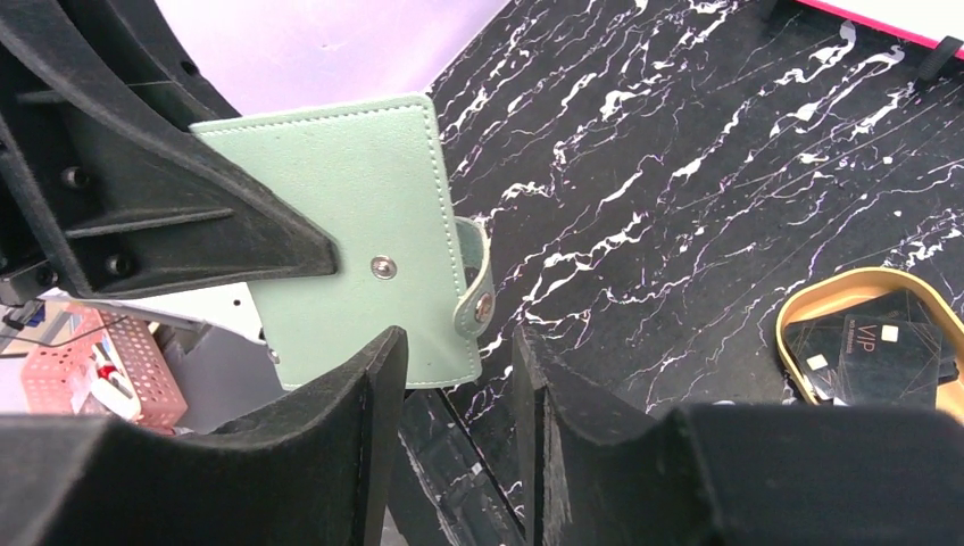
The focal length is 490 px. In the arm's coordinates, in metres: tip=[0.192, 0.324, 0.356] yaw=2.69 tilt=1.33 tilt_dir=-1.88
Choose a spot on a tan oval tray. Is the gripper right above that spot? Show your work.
Tan oval tray: pixel (858, 284)
Spot straight below the gripper: (668, 436)
Error right in the image ≈ 0.158 m
Error up in the image ≈ 0.094 m
Image right, in the arm's axes = (cos(yaw), sin(yaw)) = (cos(2.69), sin(2.69)) = (-0.900, 0.436)
Image up, in the arm's axes = (-sin(yaw), cos(yaw)) = (-0.436, -0.900)
Move = error right · image right + error up · image up = 0.158 · (-0.900, 0.436) + 0.094 · (-0.436, -0.900) = (-0.183, -0.016) m
Goal = tip + move = (0.192, 0.324) + (-0.183, -0.016) = (0.009, 0.308) m
Length of the move = √((-0.183)² + (-0.016)²) = 0.184 m
Lined up (within 0.02 m)? 0.184 ≥ 0.02, so no
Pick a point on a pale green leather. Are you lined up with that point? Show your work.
Pale green leather: pixel (346, 158)
Spot straight below the gripper: (668, 436)
Error right in the image ≈ -0.016 m
Error up in the image ≈ 0.047 m
Image right, in the arm's axes = (cos(yaw), sin(yaw)) = (cos(2.69), sin(2.69)) = (-0.900, 0.436)
Image up, in the arm's axes = (-sin(yaw), cos(yaw)) = (-0.436, -0.900)
Move = error right · image right + error up · image up = -0.016 · (-0.900, 0.436) + 0.047 · (-0.436, -0.900) = (-0.006, -0.049) m
Goal = tip + move = (0.192, 0.324) + (-0.006, -0.049) = (0.186, 0.275) m
Length of the move = √((-0.006)² + (-0.049)²) = 0.049 m
Lined up (within 0.02 m)? 0.049 ≥ 0.02, so no
